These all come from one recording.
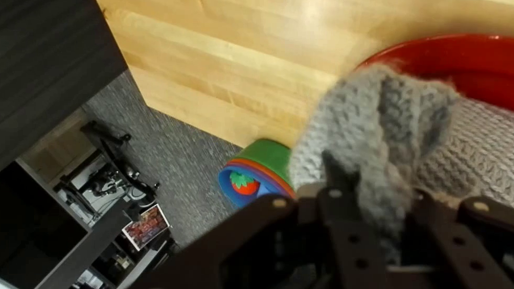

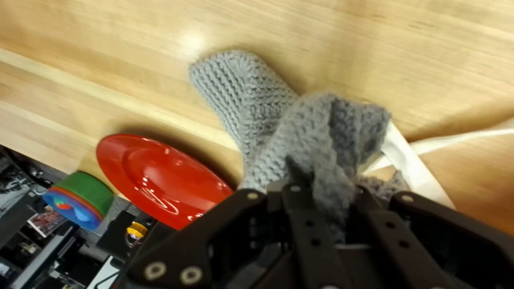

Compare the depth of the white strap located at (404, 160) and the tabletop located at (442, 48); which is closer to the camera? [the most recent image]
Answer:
The tabletop.
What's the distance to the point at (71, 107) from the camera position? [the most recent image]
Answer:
The point at (71, 107) sits about 42.0 centimeters away.
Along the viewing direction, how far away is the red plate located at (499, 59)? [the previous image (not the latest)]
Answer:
The depth is 24.8 centimeters.
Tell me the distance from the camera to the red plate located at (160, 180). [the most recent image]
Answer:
It's roughly 47.4 centimeters from the lens.
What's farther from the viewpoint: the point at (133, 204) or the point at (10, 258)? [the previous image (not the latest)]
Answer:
The point at (133, 204) is the more distant one.
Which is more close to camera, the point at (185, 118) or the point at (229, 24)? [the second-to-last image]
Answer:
The point at (229, 24), by the look of it.
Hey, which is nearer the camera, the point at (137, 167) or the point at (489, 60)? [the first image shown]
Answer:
The point at (489, 60) sits closer.
